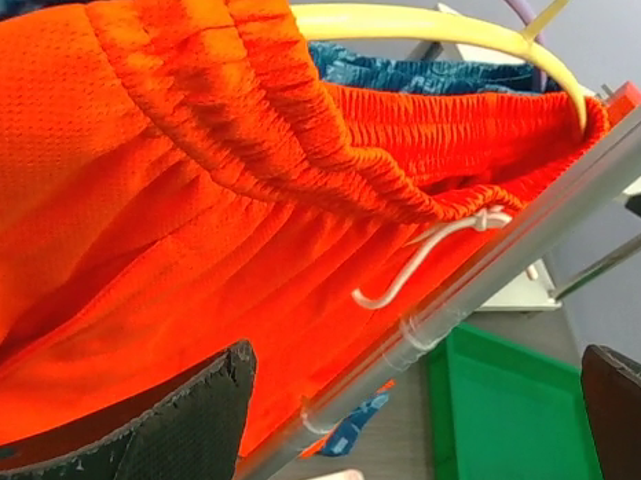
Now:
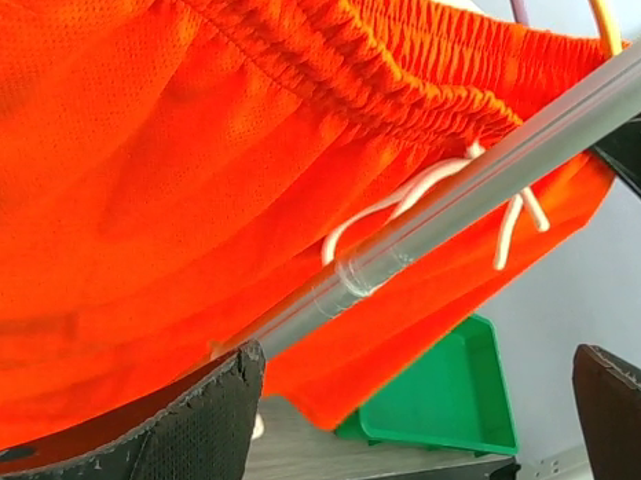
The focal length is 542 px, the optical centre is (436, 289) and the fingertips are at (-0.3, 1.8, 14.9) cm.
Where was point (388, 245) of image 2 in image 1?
[441, 302]
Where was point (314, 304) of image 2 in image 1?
[383, 359]
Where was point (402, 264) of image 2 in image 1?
[457, 318]
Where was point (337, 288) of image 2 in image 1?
[401, 343]
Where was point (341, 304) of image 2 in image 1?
[407, 358]
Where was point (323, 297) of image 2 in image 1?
[390, 352]
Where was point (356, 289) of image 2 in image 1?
[418, 343]
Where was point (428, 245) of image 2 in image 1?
[479, 299]
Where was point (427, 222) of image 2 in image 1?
[473, 278]
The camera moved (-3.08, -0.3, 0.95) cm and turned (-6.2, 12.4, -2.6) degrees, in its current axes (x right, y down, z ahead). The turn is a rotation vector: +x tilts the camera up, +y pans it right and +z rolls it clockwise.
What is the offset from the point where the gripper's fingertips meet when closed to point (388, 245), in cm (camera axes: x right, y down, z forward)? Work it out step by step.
Same point in image 1: (441, 302)
Lens distortion: small
Without the rotation = (441, 302) rotated by (6.2, -12.4, 2.6) degrees = (323, 240)
Disparity in x = 323 − 388 = -65 px
Pixels from centre = 323 − 436 = -113 px
Depth = (focal length × move right − pixels from centre × move ahead) ÷ disparity = (542 × (-3.08) − (-113) × 0.95) ÷ (-65) = (-1669.36 − (-107.35)) ÷ (-65) = -1562.01 ÷ (-65) = 24.0 cm
Right of the camera = (x − centre x) × depth ÷ focal length = (388 − 436) × 24.0 ÷ 542 = -2.1 cm
Down from the camera = (y − centre y) × depth ÷ focal length = (245 − 289) × 24.0 ÷ 542 = -1.9 cm
Offset = (right, down, depth) − fingertips = (-2.1, -1.9, 24.0) − (-0.3, 1.8, 14.9) = (-1.8, -3.7, 9.1) cm
Between the fingers? no
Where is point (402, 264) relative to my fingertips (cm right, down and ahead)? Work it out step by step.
Same point in image 1: (457, 318)
Lens distortion: small
Without the rotation = (457, 318) rotated by (6.2, -12.4, 2.6) degrees = (339, 257)
Disparity in x = 339 − 402 = -63 px
Pixels from centre = 339 − 436 = -97 px
Depth = (focal length × move right − pixels from centre × move ahead) ÷ disparity = (542 × (-3.08) − (-97) × 0.95) ÷ (-63) = (-1669.36 − (-92.15)) ÷ (-63) = -1577.21 ÷ (-63) = 25.0 cm
Right of the camera = (x − centre x) × depth ÷ focal length = (402 − 436) × 25.0 ÷ 542 = -1.6 cm
Down from the camera = (y − centre y) × depth ÷ focal length = (264 − 289) × 25.0 ÷ 542 = -1.2 cm
Offset = (right, down, depth) − fingertips = (-1.6, -1.2, 25.0) − (-0.3, 1.8, 14.9) = (-1.3, -3.0, 10.1) cm
Between the fingers? no
